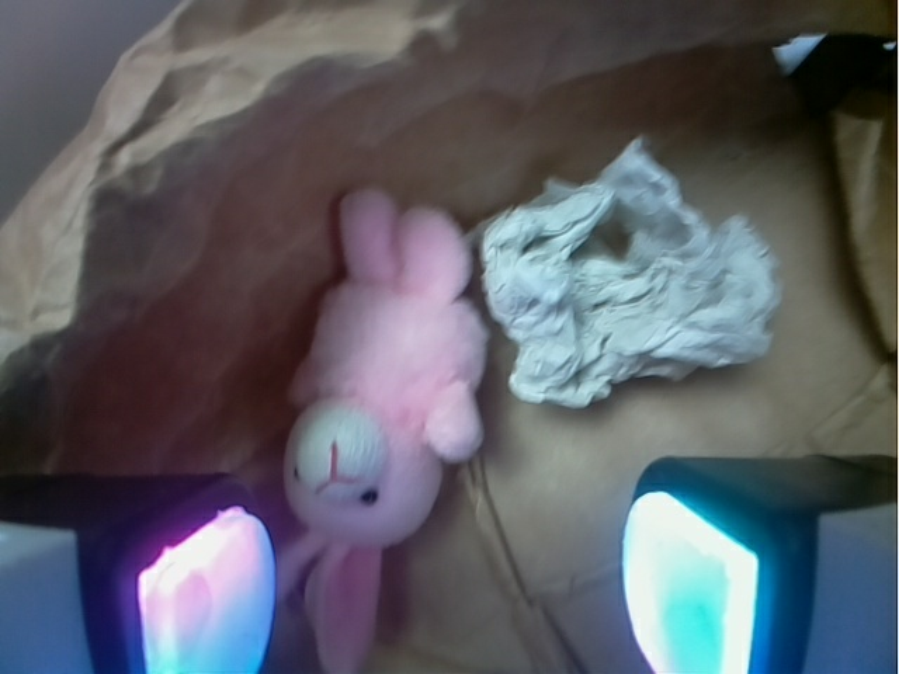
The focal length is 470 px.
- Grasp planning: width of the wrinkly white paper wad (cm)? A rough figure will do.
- Around 5 cm, I'd say.
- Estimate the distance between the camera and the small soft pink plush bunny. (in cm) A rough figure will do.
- Somewhere near 9 cm.
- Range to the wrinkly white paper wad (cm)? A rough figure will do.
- 10 cm from the camera.
